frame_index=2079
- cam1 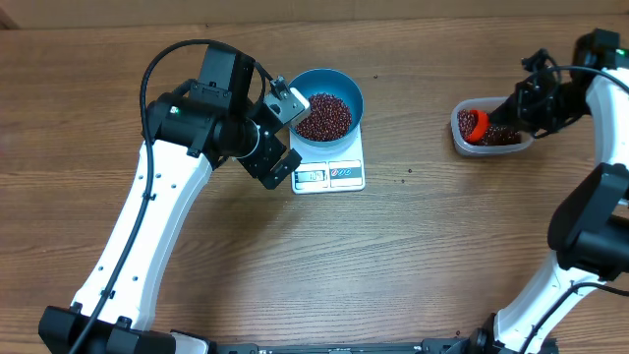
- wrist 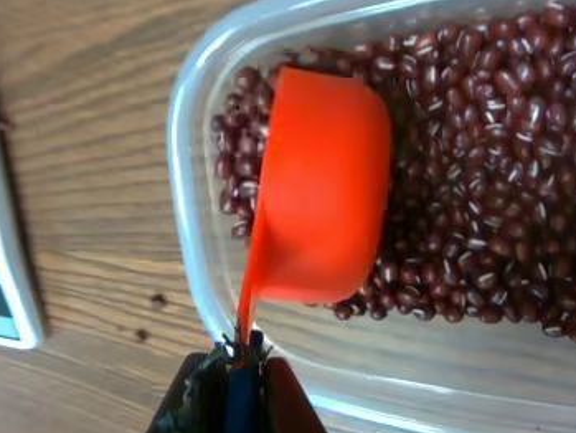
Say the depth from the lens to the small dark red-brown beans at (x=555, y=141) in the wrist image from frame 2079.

about 6.0 inches

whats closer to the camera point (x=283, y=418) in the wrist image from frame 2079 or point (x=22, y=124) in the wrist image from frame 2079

point (x=283, y=418) in the wrist image from frame 2079

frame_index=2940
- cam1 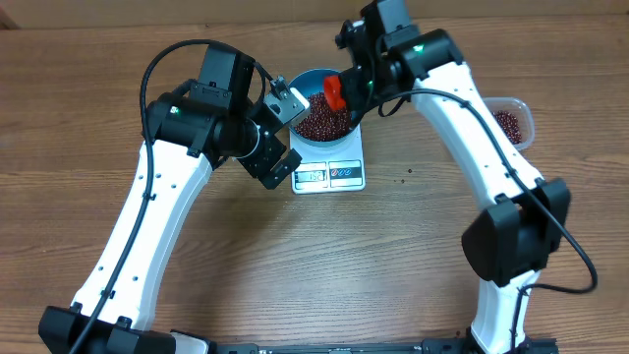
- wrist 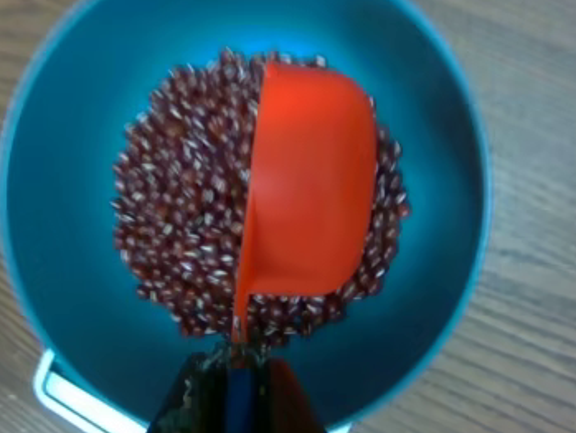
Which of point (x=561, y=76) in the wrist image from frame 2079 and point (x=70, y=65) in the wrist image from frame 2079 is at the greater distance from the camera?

point (x=70, y=65) in the wrist image from frame 2079

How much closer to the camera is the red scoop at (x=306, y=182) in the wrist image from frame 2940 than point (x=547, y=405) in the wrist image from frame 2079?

3.2 inches

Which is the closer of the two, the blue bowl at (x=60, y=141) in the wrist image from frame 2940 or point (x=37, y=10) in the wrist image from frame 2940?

the blue bowl at (x=60, y=141) in the wrist image from frame 2940

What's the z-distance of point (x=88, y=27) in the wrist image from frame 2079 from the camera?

about 10.1 inches

